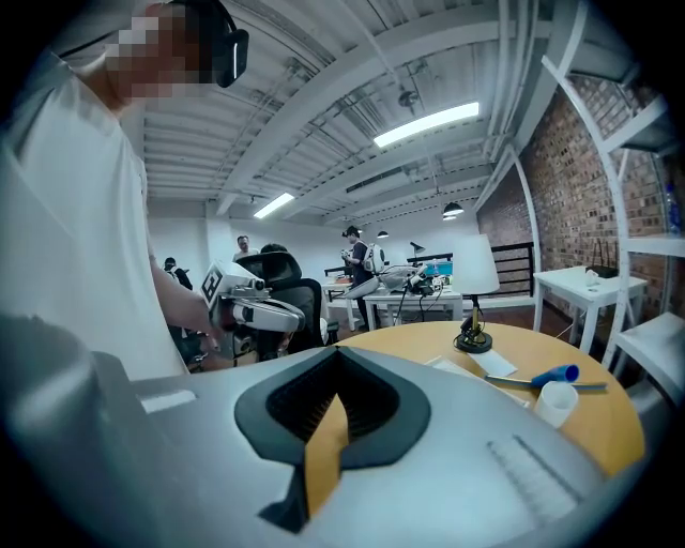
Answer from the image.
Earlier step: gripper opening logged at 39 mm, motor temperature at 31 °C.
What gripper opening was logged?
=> 39 mm
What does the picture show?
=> A fisheye view of a bright workshop-like room with a person in a white shirt and headset close by, a round yellowish table with a lamp on it, and other people working in the background.
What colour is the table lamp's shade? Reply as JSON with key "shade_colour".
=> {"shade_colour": "white"}
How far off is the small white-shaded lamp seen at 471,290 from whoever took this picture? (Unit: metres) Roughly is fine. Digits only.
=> 0.42
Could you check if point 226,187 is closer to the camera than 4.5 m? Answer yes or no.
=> yes
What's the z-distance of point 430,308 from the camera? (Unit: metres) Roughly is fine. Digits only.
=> 1.17
